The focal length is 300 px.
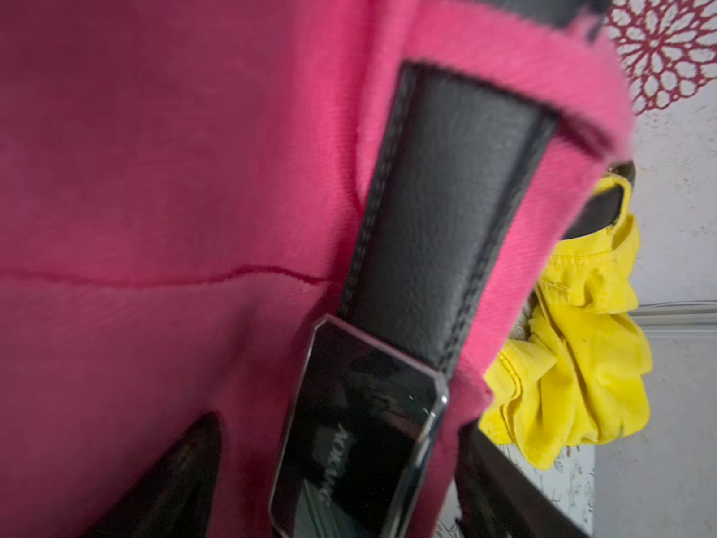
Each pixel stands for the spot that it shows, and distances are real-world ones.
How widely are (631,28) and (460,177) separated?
0.557 metres

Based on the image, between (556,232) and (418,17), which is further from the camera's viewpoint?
(556,232)

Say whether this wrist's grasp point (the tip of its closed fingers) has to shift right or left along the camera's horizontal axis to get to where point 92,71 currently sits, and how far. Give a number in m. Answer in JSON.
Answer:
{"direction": "left", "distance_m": 0.046}

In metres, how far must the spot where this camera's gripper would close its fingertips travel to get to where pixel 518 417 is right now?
0.284

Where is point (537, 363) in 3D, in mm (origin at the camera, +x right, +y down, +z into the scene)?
(182, 90, 326)

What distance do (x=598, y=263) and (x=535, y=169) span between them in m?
0.333

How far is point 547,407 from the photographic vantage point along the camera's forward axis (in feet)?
1.126

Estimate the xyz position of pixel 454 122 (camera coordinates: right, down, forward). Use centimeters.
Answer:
(2.1, -3.0, 6.8)

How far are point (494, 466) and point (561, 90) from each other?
0.079m

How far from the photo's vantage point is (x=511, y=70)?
0.205 ft

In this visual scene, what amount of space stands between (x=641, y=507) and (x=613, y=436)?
23.7cm

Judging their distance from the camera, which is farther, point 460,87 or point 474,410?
point 474,410

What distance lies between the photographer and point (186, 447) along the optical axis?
0.074 m

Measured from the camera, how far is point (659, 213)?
1.815 ft

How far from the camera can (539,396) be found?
352 mm

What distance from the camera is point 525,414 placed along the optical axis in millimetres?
327

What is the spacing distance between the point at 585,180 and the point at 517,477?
68 mm

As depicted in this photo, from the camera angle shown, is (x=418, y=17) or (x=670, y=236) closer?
(x=418, y=17)

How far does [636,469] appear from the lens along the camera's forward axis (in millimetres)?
512

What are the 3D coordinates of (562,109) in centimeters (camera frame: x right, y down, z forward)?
(4.1, -3.0, 6.3)

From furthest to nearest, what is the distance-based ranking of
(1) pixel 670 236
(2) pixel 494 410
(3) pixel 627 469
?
(1) pixel 670 236 > (3) pixel 627 469 > (2) pixel 494 410

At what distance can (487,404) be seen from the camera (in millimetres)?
91

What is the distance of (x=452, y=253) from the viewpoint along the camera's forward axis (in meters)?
0.075

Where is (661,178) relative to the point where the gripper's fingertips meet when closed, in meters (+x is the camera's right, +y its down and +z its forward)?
(0.490, -0.184, 0.423)

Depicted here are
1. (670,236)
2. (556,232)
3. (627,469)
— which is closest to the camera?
(556,232)

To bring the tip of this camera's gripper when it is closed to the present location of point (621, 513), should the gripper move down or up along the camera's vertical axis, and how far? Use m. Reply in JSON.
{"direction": "down", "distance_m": 0.293}
